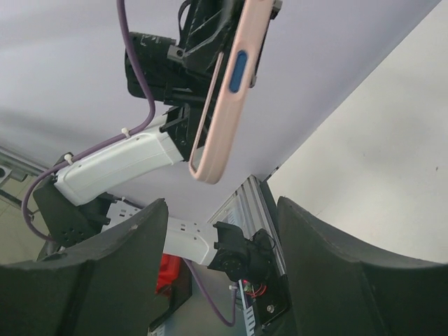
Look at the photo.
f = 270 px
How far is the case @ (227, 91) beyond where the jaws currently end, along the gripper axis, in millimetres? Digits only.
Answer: 24
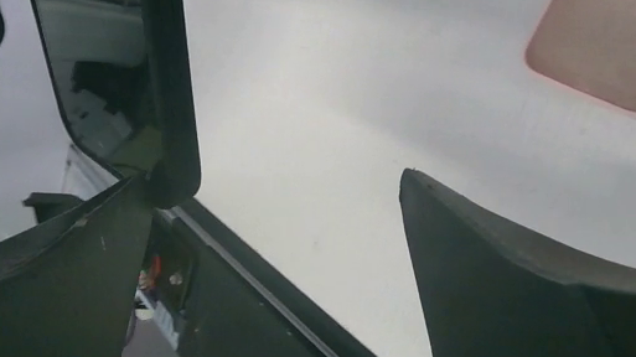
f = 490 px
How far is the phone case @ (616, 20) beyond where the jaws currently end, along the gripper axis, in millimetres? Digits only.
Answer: 114
